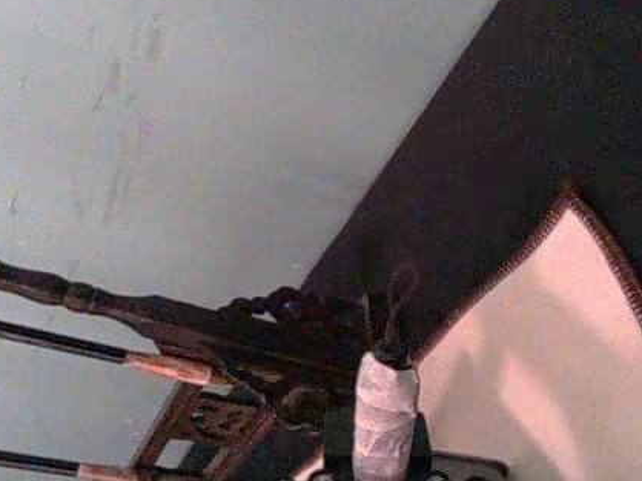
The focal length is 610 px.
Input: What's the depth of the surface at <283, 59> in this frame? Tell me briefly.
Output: 35.8 cm from the camera.
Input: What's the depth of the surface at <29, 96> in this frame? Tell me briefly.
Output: 36.7 cm from the camera.
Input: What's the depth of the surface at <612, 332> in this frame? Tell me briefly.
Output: 19.9 cm from the camera.
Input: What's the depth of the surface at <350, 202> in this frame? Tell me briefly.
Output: 44.1 cm from the camera.
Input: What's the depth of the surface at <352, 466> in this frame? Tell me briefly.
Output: 14.2 cm from the camera.
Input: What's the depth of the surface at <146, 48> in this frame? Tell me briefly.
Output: 34.9 cm from the camera.
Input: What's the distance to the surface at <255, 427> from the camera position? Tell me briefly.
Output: That's 33.1 cm.
